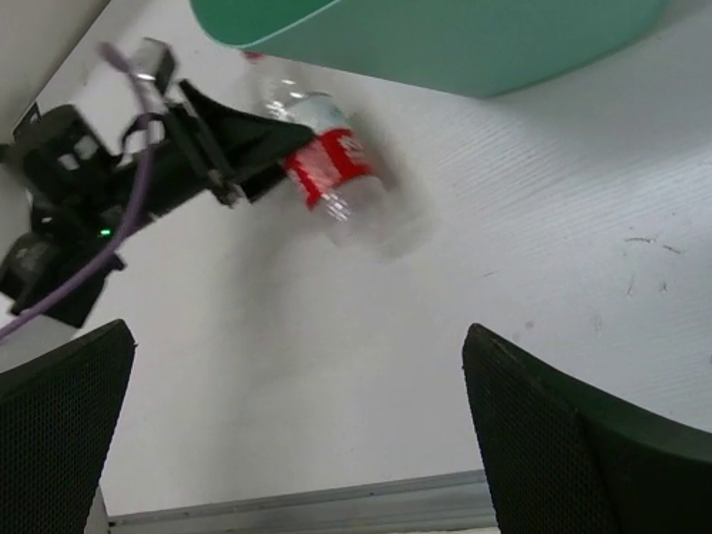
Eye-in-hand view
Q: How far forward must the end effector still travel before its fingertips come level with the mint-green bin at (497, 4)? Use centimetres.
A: 18.8 cm
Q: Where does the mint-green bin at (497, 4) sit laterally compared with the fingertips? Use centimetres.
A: right: 9.1 cm
